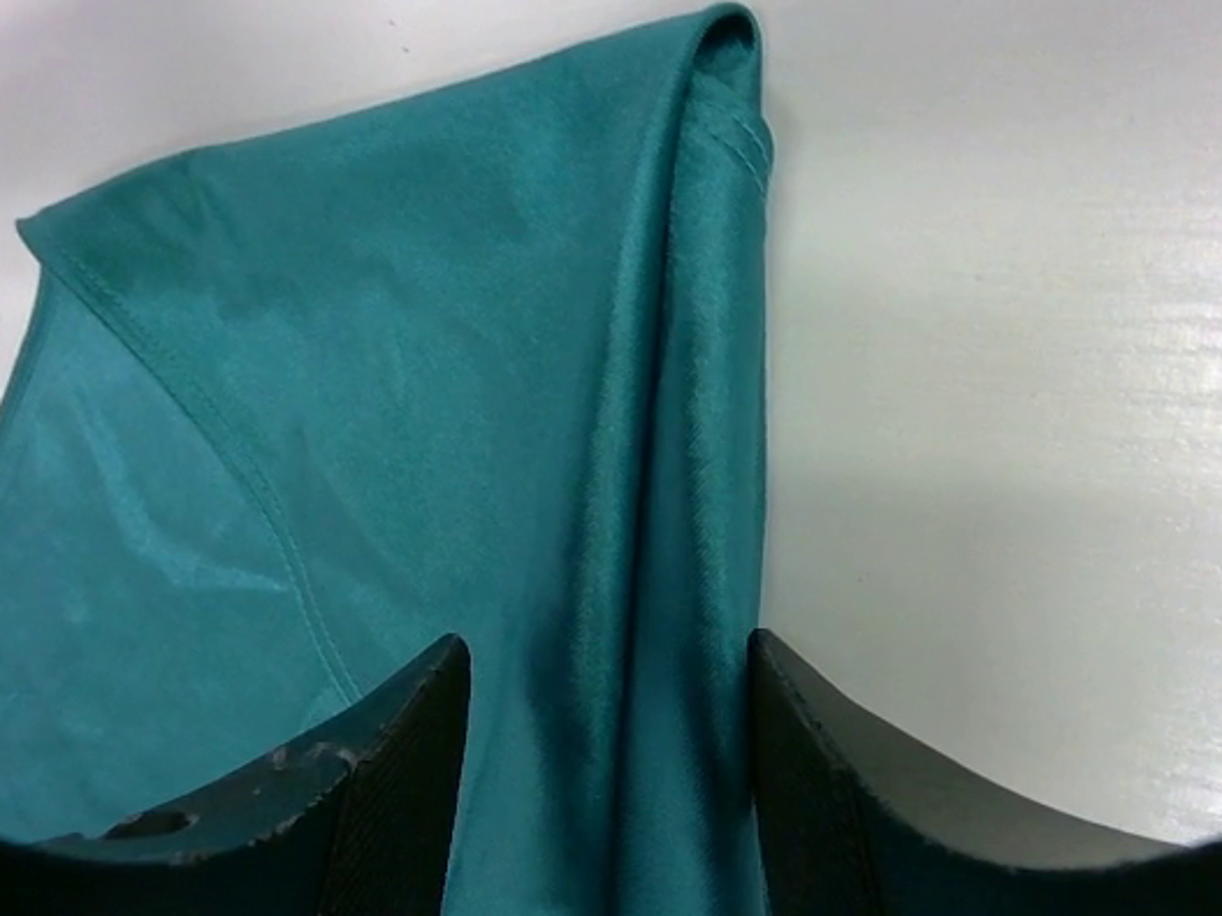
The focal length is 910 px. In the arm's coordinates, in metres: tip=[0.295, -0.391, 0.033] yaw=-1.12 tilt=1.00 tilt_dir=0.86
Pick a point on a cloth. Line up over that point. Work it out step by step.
Cloth: pixel (397, 374)
Where the gripper would land: (611, 650)
Error right in the image ≈ -0.057 m
Error up in the image ≈ 0.054 m
Image right, in the arm's axes = (cos(yaw), sin(yaw)) = (cos(-1.12), sin(-1.12)) = (0.436, -0.900)
Image up, in the arm's axes = (-sin(yaw), cos(yaw)) = (0.900, 0.436)
Move = error right · image right + error up · image up = -0.057 · (0.436, -0.900) + 0.054 · (0.900, 0.436) = (0.024, 0.075) m
Target = tip + move = (0.295, -0.391) + (0.024, 0.075) = (0.319, -0.316) m
Length of the move = √(0.024² + 0.075²) = 0.079 m
Lined up before the move (within 0.02 m)? 0.079 ≥ 0.02, so no
